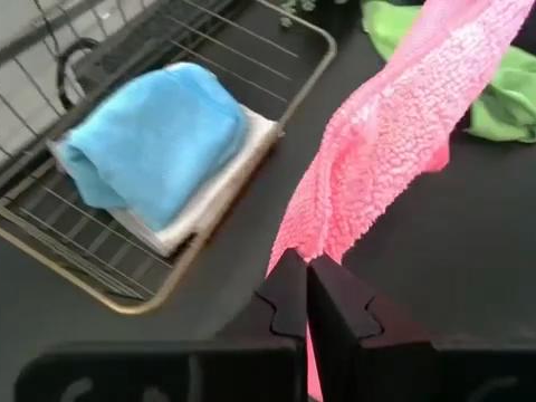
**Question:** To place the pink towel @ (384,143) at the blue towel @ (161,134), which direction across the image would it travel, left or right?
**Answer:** Left.

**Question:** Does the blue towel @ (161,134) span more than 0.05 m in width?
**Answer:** Yes.

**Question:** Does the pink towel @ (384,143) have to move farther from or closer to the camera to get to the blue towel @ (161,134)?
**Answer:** Farther.

